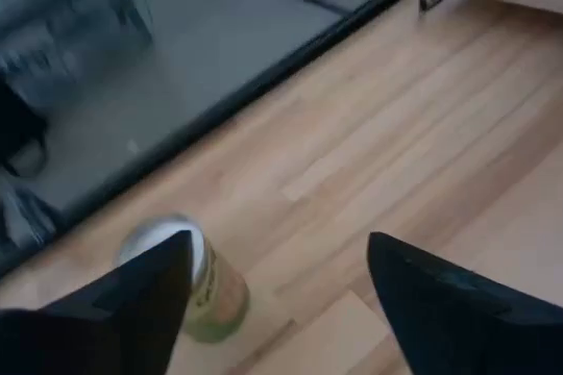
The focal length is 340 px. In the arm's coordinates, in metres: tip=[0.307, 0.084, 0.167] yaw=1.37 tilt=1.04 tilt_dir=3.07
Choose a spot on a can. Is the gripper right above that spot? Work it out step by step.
Can: pixel (217, 307)
Where the gripper would land: (323, 367)
Offset right in the picture ≈ -0.068 m
Offset up in the picture ≈ 0.032 m
Picture right, in the arm's axes = (cos(yaw), sin(yaw)) = (cos(1.37), sin(1.37)) = (0.199, 0.980)
Picture up, in the arm's axes = (-sin(yaw), cos(yaw)) = (-0.980, 0.199)
Move = offset right · picture right + offset up · picture up = -0.068 · (0.199, 0.980) + 0.032 · (-0.980, 0.199) = (-0.045, -0.060) m
New position = tip + move = (0.307, 0.084) + (-0.045, -0.060) = (0.262, 0.024) m
Distance to move = √((-0.045)² + (-0.060)²) = 0.075 m
Lined up (within 0.02 m)? 0.075 ≥ 0.02, so no
